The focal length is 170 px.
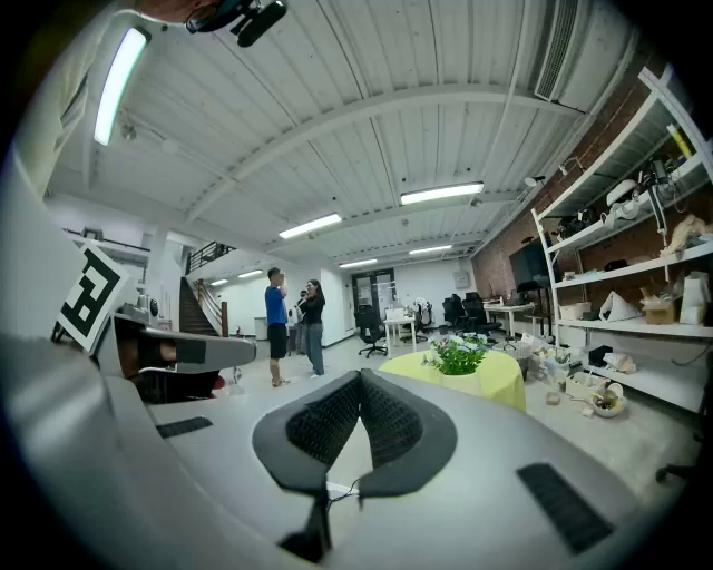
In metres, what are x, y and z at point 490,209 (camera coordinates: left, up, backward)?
(-3.303, 1.979, -3.420)

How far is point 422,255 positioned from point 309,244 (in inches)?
158.31

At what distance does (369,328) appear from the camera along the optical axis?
12.129ft

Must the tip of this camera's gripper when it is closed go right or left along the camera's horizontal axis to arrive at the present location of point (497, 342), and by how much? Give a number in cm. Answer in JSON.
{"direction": "right", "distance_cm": 307.0}

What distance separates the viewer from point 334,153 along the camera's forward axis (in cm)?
194.2

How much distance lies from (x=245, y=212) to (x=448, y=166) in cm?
381.8

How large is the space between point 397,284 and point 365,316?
307.0cm

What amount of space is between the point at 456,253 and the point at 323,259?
4901mm

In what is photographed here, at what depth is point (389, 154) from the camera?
201.3 centimetres

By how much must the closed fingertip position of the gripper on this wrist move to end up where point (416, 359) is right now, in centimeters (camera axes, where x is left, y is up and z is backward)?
(-35.0, -38.0, -85.4)

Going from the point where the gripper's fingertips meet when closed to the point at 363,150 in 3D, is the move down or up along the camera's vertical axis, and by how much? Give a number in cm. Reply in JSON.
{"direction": "up", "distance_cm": 193.2}

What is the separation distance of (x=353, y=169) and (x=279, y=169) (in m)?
1.124

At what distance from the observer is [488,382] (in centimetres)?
50.1

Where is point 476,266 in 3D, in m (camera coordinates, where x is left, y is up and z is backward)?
(-4.421, 0.819, -5.668)

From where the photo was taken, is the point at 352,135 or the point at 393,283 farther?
the point at 393,283

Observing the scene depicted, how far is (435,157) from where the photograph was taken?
6.684 ft

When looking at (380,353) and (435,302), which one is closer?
(380,353)

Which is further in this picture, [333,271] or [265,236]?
[333,271]

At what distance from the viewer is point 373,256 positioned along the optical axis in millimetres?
5787

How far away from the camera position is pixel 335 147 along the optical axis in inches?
72.86

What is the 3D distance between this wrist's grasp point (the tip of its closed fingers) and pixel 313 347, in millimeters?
2858

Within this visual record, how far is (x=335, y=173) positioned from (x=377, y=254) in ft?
11.835

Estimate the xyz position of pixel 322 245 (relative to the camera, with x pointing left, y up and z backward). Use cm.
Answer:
(114.4, 131.5, -505.7)

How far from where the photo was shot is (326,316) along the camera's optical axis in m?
5.287

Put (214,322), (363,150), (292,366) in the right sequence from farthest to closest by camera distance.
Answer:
1. (214,322)
2. (292,366)
3. (363,150)

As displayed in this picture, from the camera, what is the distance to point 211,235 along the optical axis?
2940 millimetres

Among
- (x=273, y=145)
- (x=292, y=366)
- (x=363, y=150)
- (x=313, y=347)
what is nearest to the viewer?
(x=273, y=145)
